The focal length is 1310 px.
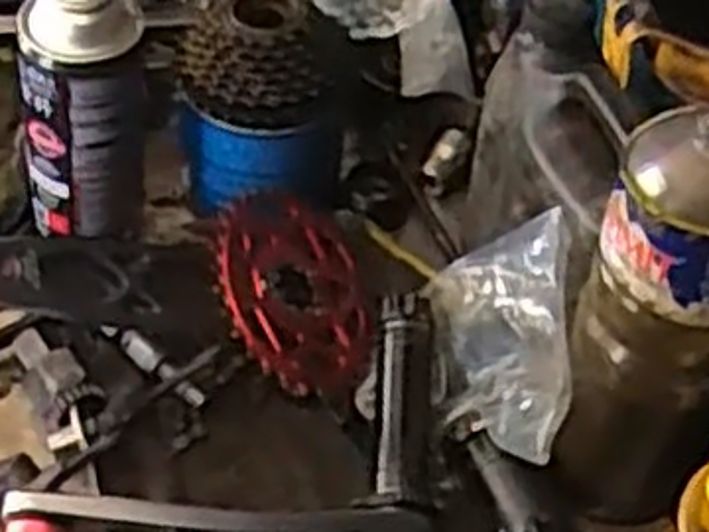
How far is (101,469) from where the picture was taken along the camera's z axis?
64.0 centimetres

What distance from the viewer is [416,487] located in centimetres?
66.4

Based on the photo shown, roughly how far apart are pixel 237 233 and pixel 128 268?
0.289ft

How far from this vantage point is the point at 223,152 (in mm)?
732

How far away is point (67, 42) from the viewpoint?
0.656 metres

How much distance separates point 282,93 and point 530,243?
16.7 centimetres

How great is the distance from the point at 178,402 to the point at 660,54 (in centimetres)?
34.6

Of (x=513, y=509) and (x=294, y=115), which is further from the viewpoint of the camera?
(x=294, y=115)

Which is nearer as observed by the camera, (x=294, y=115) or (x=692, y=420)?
(x=692, y=420)

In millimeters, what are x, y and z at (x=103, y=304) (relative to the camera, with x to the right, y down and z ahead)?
(-127, 19, 655)

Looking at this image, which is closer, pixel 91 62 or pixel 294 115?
pixel 91 62

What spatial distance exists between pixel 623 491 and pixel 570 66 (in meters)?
0.216

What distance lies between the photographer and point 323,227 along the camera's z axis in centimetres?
75.8

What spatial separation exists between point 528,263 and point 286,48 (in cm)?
18.4

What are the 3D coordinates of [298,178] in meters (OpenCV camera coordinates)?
(-0.033, -0.050, 0.755)

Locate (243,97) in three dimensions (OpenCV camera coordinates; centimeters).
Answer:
(-6.1, -9.2, 71.3)

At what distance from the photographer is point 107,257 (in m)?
0.648

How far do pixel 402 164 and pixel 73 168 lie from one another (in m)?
0.215

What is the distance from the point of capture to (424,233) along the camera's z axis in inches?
31.66

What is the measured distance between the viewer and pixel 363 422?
70.1 centimetres

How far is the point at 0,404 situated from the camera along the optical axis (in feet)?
2.280
